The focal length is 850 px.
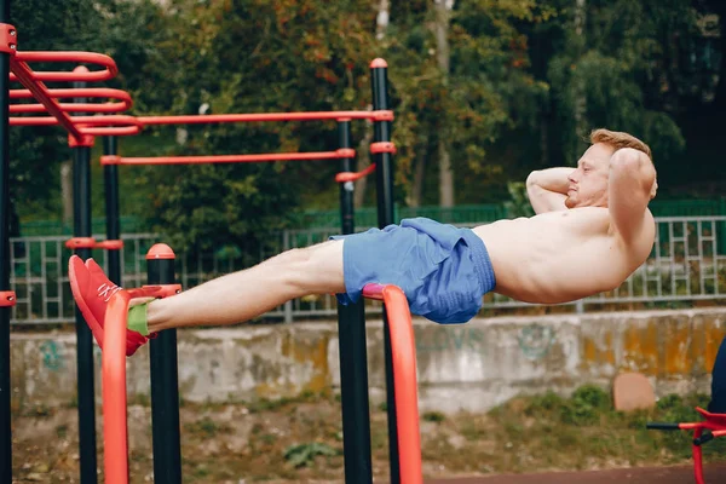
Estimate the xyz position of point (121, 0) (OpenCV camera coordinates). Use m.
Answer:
(-2.12, -2.12, 7.48)

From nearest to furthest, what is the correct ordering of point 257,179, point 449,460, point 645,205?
point 645,205 → point 449,460 → point 257,179

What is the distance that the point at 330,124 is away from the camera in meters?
7.92

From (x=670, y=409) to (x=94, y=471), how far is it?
161 inches

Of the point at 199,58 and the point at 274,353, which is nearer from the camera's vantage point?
the point at 274,353

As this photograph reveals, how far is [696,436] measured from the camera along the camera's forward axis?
11.9 feet

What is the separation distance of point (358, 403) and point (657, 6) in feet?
27.9

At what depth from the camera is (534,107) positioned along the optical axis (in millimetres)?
12742

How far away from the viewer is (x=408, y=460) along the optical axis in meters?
1.77

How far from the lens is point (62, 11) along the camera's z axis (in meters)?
5.75

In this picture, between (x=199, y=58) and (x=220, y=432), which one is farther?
(x=199, y=58)

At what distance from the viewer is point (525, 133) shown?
651 inches

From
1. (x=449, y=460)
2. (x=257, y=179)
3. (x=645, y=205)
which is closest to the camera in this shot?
(x=645, y=205)

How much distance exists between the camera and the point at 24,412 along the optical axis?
19.8 ft

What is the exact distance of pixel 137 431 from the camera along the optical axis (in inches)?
235

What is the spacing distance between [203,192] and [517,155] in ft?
33.6

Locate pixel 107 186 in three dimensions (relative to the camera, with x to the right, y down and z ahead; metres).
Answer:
(-1.25, -0.27, 4.15)

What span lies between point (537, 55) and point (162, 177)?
31.2 ft

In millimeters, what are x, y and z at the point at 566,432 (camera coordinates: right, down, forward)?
(1399, 1307, 5855)

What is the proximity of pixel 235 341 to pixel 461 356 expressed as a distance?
1.64 meters

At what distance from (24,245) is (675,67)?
1058cm

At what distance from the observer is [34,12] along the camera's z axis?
5.43 meters

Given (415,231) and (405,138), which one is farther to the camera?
(405,138)
